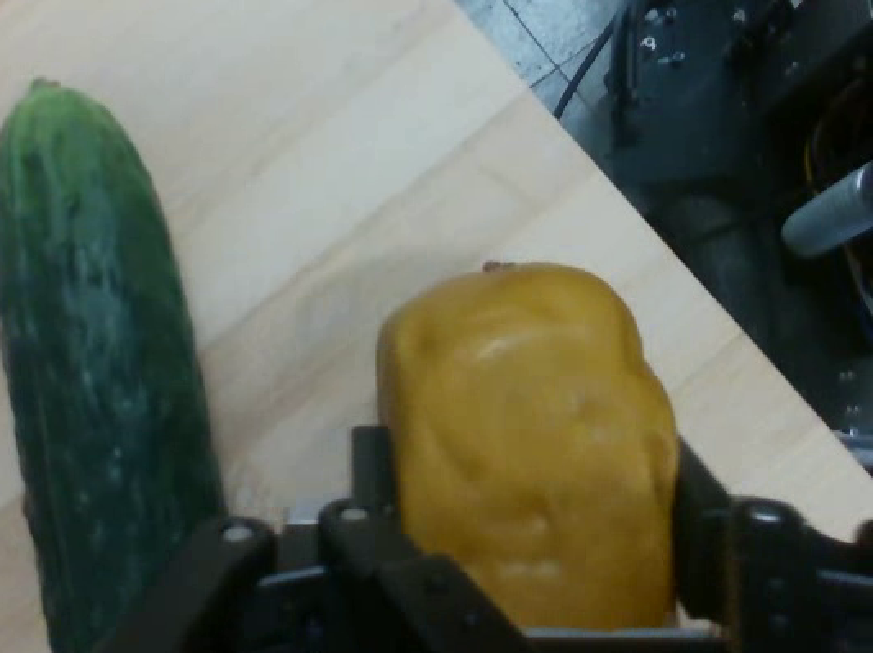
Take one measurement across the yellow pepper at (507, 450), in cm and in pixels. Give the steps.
Actual size ≈ 4.7 cm
Edges: (396, 458), (677, 439)
Size in the image = √((677 − 396)² + (458 − 439)²) = 282 px
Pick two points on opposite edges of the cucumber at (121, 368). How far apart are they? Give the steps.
Actual size ≈ 3.6 cm
Edges: (8, 388), (195, 355)
Size in the image = √((195 − 8)² + (388 − 355)²) = 190 px
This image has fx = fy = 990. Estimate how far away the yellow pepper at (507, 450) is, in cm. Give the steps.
Distance = focal length × actual size ÷ size in the image = 990 × 4.7 ÷ 282 = 16.5 cm
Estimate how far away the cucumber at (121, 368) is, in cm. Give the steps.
Distance = focal length × actual size ÷ size in the image = 990 × 3.6 ÷ 190 = 18.8 cm
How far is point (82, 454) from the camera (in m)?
0.184
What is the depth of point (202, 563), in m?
0.123
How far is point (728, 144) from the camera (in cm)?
63.9
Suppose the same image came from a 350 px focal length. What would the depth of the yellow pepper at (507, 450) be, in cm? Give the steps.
Distance = focal length × actual size ÷ size in the image = 350 × 4.7 ÷ 282 = 5.8 cm
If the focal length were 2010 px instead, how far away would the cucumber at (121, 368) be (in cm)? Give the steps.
Distance = focal length × actual size ÷ size in the image = 2010 × 3.6 ÷ 190 = 38.1 cm
